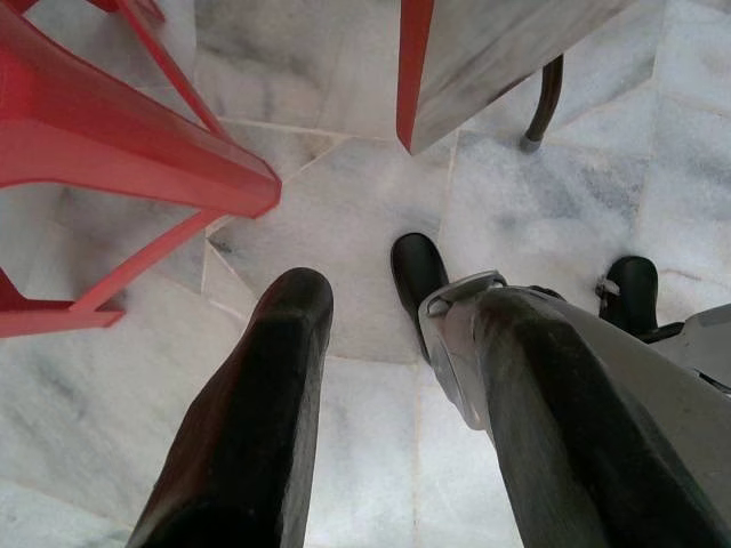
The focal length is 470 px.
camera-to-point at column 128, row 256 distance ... 65.8cm
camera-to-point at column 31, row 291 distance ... 65.8cm
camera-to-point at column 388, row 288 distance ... 64.4cm
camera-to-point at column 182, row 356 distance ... 65.2cm
